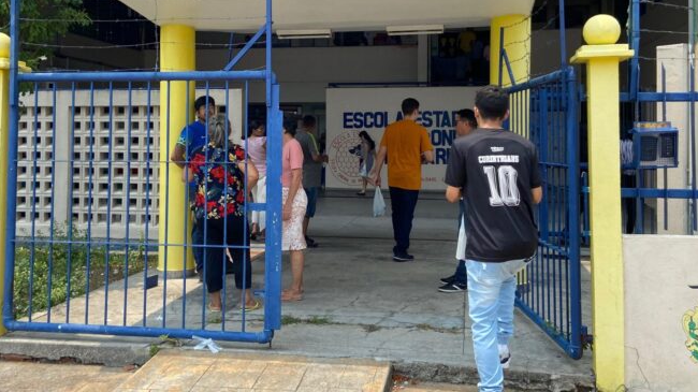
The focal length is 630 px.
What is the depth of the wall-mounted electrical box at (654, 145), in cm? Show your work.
Edge pixels: (631, 145), (678, 145)
True size ≈ 27.8 cm
Size in the image = 678 − 631 = 47 px
Distance = focal length × true size ÷ size in the image = 630 × 27.8 ÷ 47 = 372.6 cm
